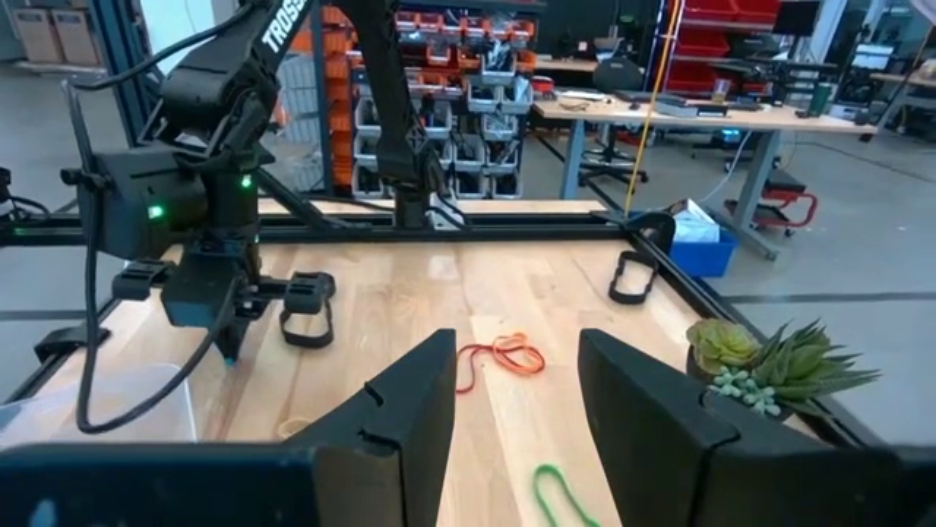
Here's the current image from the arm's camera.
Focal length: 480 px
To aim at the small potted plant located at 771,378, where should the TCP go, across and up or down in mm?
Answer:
Shift 236 millimeters to the right and 167 millimeters down.
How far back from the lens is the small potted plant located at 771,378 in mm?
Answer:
About 386 millimeters from the camera.
